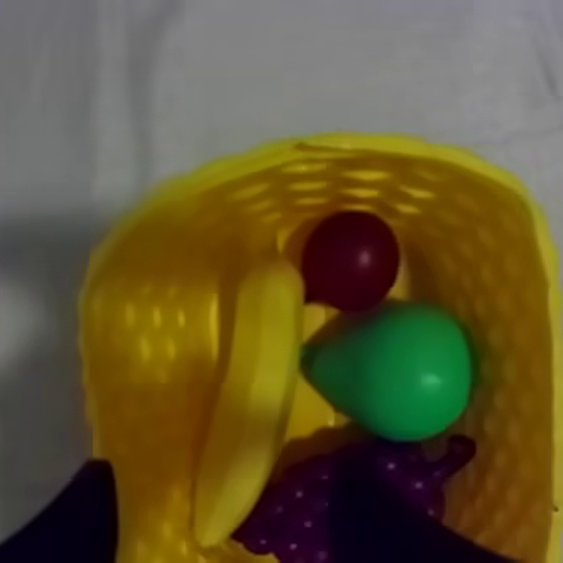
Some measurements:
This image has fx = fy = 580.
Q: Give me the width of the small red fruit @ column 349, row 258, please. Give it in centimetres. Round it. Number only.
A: 5
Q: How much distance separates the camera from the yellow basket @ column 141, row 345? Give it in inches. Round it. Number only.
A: 10
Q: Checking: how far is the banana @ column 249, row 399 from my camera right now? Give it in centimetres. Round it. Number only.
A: 27
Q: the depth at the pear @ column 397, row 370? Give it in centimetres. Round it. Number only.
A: 26
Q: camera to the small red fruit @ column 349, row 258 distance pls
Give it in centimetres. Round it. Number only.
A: 28
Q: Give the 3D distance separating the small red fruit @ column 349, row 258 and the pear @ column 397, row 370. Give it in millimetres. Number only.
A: 60
